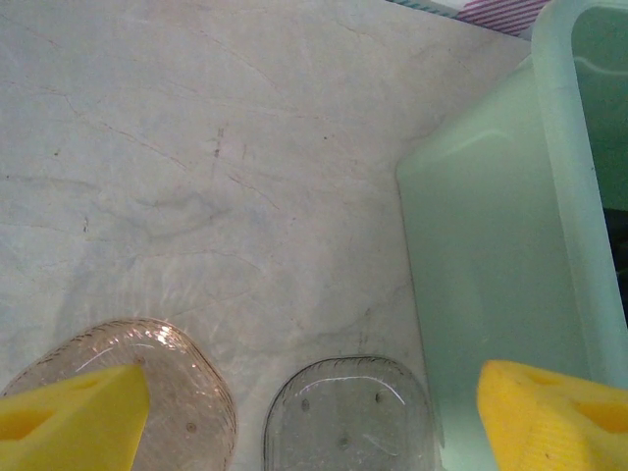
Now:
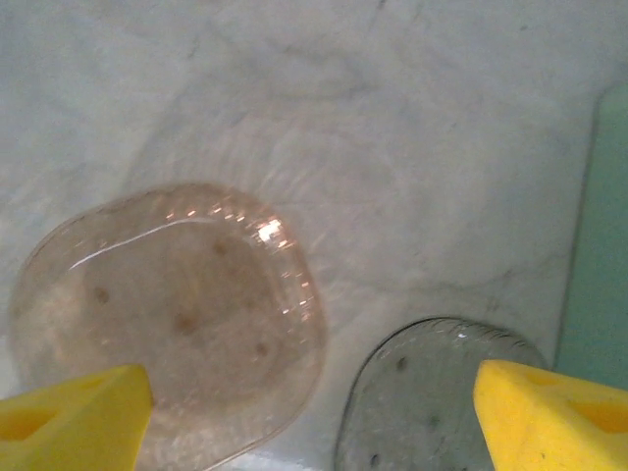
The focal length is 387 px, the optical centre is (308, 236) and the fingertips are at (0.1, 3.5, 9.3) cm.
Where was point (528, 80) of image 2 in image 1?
[340, 172]
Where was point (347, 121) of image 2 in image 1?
[213, 240]
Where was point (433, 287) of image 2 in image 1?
[312, 339]
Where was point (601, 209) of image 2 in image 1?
[421, 242]
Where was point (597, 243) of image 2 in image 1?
[426, 268]
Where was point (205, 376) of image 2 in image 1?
[151, 463]
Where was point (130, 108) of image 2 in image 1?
[47, 279]
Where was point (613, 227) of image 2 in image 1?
[434, 252]
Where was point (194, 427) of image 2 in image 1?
out of view
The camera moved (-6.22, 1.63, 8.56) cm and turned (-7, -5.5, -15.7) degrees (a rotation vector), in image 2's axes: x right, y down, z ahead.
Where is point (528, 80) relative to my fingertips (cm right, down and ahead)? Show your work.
Same point in image 1: (340, 172)
Lens distortion: small
Corrected for the turn = (340, 172) rotated by (7, 5.5, 15.7) degrees = (402, 138)
Parallax in x = 402 - 528 = -126 px
Pixels from centre = 402 - 308 = 94 px
Depth = (focal length × move right - pixels from centre × move ahead) / parallax = (387 × (-6.22) - 94 × 8.56) / (-126) = (-2407.14 - 804.64) / (-126) = -3211.78 / (-126) = 25.5 cm
Right of the camera ≈ 14.7 cm
Down from the camera ≈ -10.5 cm
Offset = (right, down, depth) - fingertips = (14.7, -10.5, 25.5) - (0.1, 3.5, 9.3) = (14.6, -14.0, 16.2) cm
Is that point where the fingertips would close? no
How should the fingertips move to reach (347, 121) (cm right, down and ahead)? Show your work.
Same point in image 1: (213, 240)
Lens distortion: small
Corrected for the turn = (213, 240) rotated by (7, 5.5, 15.7) degrees = (259, 173)
Parallax in x = 259 - 347 = -88 px
Pixels from centre = 259 - 308 = -49 px
Depth = (focal length × move right - pixels from centre × move ahead) / parallax = (387 × (-6.22) - (-49) × 8.56) / (-88) = (-2407.14 - (-419.44)) / (-88) = -1987.7 / (-88) = 22.6 cm
Right of the camera = (x - centre x) × depth / focal length = (347 - 308) × 22.6 / 387 = 2.3 cm
Down from the camera = (y - centre y) × depth / focal length = (121 - 236) × 22.6 / 387 = -6.7 cm
Offset = (right, down, depth) - fingertips = (2.3, -6.7, 22.6) - (0.1, 3.5, 9.3) = (2.2, -10.2, 13.3) cm
Is that point where the fingertips would close? no
